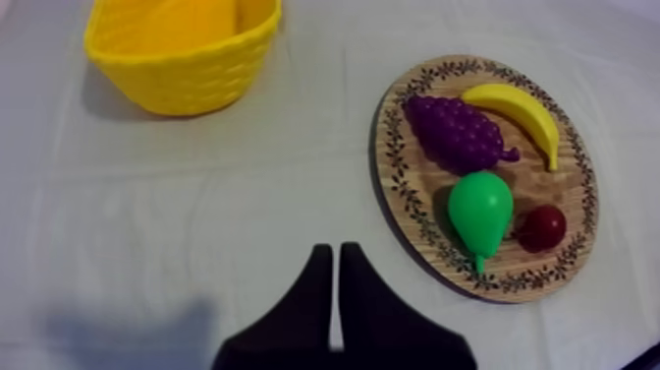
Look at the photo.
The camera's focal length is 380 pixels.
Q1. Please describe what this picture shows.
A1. A dark two-fingered gripper is positioned above a pale cloth-covered surface, with a yellow basket at the upper left and a round patterned wooden plate holding toy-like fruit on the right.

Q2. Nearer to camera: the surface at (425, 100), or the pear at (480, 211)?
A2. pear at (480, 211)

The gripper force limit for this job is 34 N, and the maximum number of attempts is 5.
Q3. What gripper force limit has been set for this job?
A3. The limit is 34 N.

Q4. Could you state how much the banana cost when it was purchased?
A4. The photo does not show a price, so I cannot tell what it cost.

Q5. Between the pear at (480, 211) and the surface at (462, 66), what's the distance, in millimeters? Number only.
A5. 232

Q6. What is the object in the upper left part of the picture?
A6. It is a yellow basket with a woven texture.

